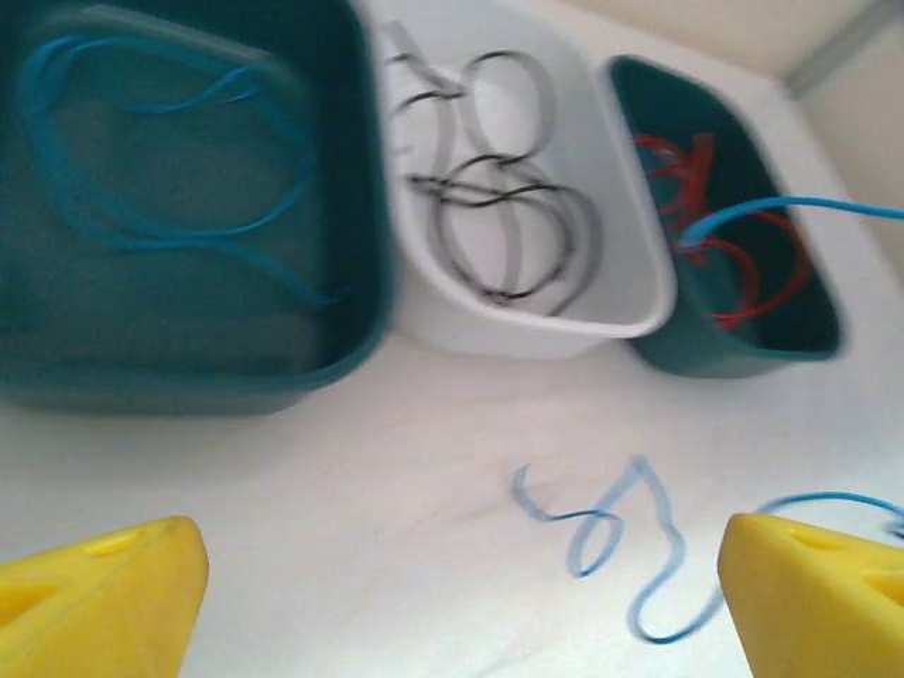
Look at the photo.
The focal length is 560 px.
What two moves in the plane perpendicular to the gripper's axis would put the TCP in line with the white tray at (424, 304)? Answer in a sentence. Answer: To line the gripper up with the white tray at (424, 304) in its own frame, it should move 1.6 cm left and 2.3 cm down.
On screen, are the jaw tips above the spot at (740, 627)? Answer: Yes.
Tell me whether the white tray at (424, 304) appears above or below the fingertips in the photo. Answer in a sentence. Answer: The white tray at (424, 304) appears above the fingertips in the photo.
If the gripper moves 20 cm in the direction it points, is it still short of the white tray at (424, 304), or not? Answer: No
